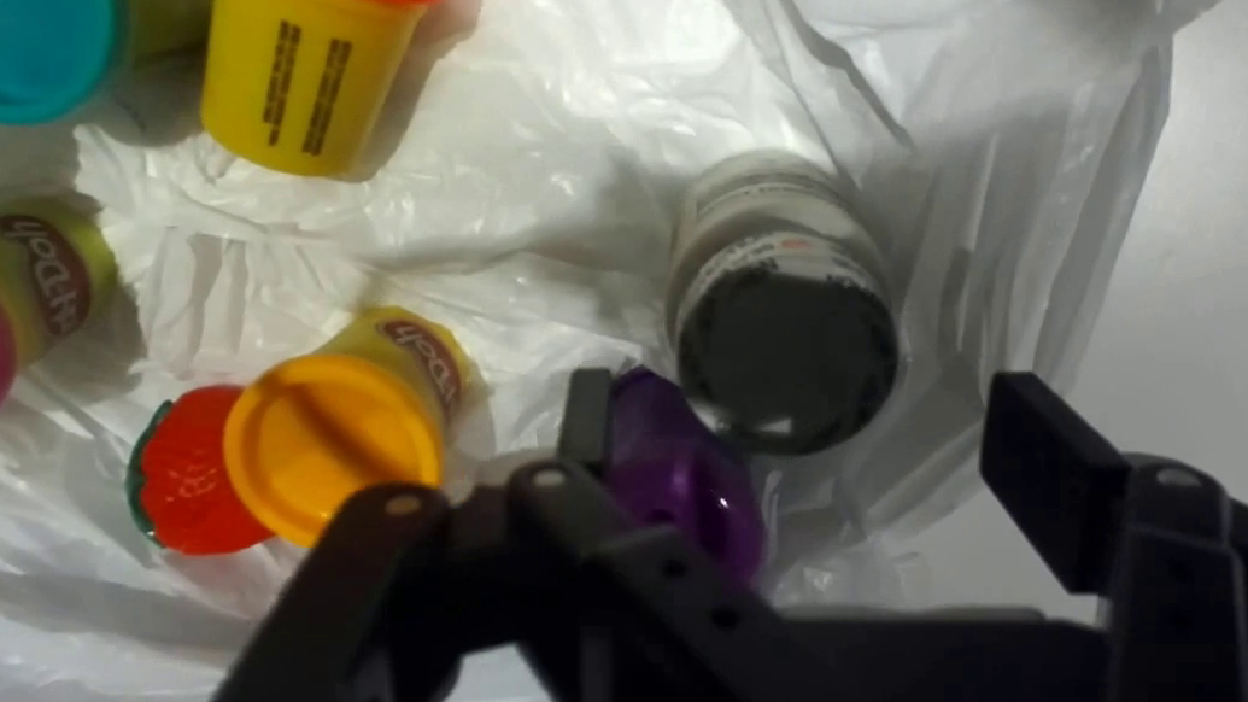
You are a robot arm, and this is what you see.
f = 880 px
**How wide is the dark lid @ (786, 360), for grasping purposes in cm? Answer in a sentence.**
In reality, the dark lid @ (786, 360) is 3.8 centimetres wide.

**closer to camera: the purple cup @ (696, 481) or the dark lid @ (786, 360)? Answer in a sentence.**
Checking the purple cup @ (696, 481) against the dark lid @ (786, 360), the one with less depth is the dark lid.

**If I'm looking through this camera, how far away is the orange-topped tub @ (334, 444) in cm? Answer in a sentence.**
From the lens, the orange-topped tub @ (334, 444) is about 20.6 centimetres away.

